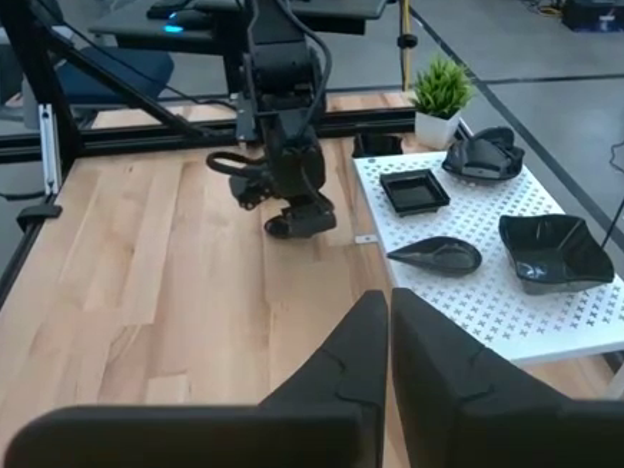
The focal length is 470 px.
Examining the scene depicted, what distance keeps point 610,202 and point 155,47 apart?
2.070 meters

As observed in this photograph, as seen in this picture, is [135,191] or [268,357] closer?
[268,357]

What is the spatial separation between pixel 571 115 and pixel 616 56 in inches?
47.09

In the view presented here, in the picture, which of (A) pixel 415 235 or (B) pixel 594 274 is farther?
(A) pixel 415 235

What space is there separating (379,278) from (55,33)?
2.078ft

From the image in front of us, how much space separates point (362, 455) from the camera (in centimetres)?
3.5

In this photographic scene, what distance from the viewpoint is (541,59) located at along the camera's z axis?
3.401 metres

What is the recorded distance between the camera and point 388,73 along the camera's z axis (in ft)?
10.029

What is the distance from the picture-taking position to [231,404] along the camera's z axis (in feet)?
1.652

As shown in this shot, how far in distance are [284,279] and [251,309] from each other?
0.064 metres

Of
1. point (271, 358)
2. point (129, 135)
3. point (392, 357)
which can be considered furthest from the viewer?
point (129, 135)

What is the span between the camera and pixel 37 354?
0.562m

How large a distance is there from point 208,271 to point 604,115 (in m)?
2.981

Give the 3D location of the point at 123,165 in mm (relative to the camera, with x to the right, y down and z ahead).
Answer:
(-335, -123, 853)

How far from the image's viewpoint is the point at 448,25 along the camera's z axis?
400.1cm

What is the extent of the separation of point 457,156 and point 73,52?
0.630 metres

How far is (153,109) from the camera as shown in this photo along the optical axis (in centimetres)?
83.1

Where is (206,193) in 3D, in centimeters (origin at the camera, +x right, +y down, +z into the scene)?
(-17.3, -6.6, 78.3)

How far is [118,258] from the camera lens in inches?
26.54

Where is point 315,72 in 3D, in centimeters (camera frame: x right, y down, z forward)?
(0.5, -17.8, 50.9)

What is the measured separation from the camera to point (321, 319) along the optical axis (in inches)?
22.80

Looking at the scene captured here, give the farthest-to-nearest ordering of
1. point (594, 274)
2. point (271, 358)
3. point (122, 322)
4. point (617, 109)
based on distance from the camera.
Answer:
1. point (617, 109)
2. point (122, 322)
3. point (271, 358)
4. point (594, 274)

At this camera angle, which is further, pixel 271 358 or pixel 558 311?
pixel 271 358
